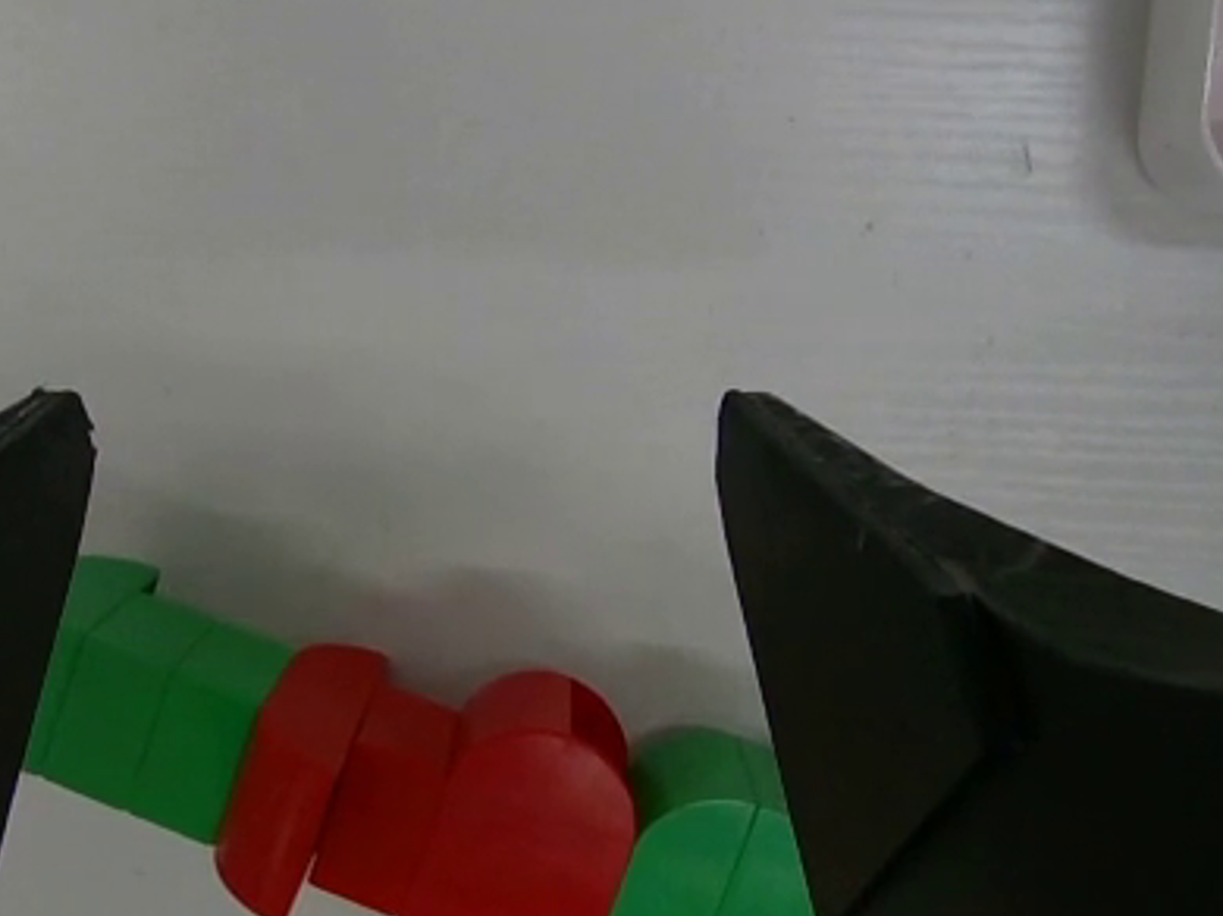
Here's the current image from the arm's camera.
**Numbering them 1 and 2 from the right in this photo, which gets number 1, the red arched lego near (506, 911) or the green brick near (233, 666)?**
the red arched lego

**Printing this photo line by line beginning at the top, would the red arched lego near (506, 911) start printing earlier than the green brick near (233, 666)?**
no

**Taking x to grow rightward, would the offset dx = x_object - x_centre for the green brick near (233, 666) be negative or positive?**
negative

